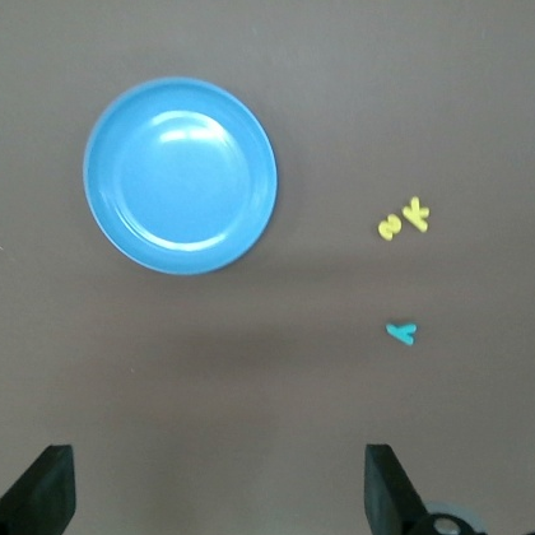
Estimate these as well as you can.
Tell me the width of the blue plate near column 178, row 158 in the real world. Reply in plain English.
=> 196 millimeters or so.
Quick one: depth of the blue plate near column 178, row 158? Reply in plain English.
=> 519 millimeters.
